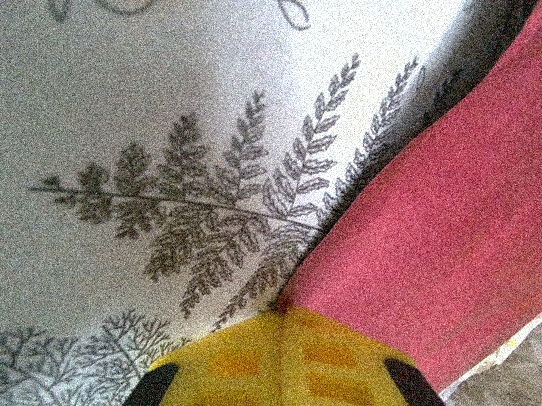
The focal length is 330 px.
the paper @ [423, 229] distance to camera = 95 mm
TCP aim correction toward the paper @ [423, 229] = right by 41 mm; up by 24 mm
